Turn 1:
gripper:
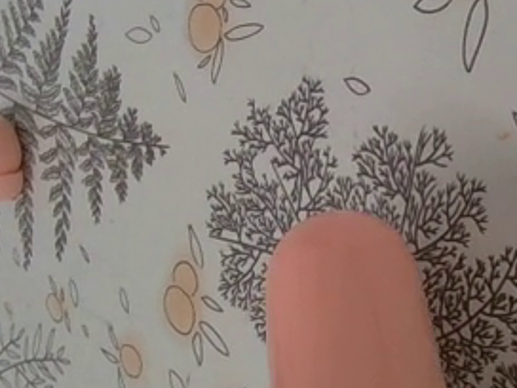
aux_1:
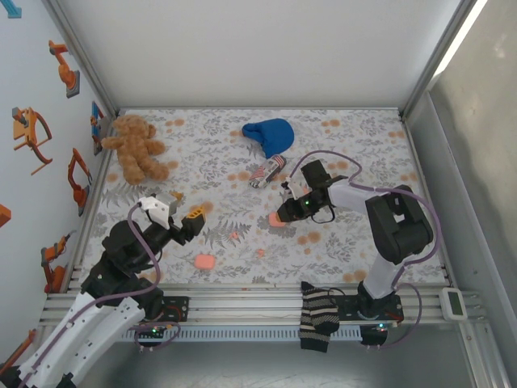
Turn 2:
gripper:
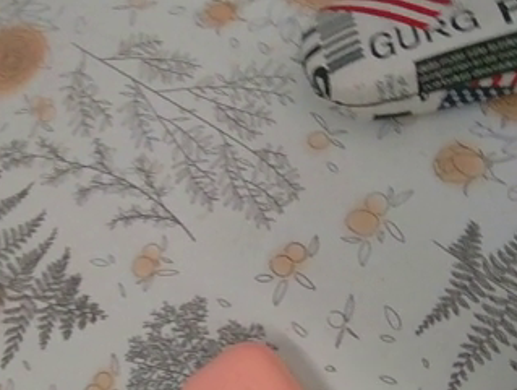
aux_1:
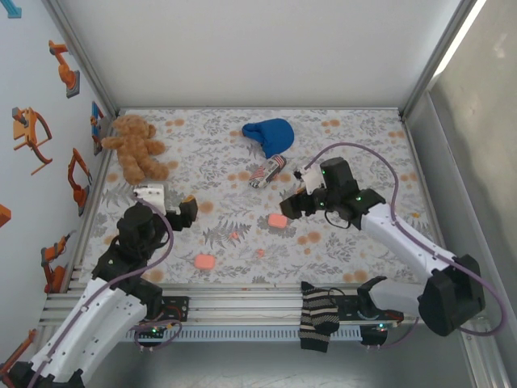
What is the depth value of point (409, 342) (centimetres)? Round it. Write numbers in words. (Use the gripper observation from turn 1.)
nine centimetres
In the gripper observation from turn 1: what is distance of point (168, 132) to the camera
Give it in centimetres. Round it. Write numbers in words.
sixteen centimetres
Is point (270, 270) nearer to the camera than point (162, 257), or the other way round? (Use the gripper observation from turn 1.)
point (270, 270)
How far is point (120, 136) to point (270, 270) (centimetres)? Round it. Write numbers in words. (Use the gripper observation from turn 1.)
nine centimetres
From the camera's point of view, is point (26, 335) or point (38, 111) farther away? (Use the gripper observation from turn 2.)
point (38, 111)
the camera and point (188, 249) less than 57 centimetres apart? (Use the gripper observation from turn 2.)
yes
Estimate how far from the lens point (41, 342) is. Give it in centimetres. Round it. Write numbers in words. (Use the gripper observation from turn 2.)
twenty-seven centimetres
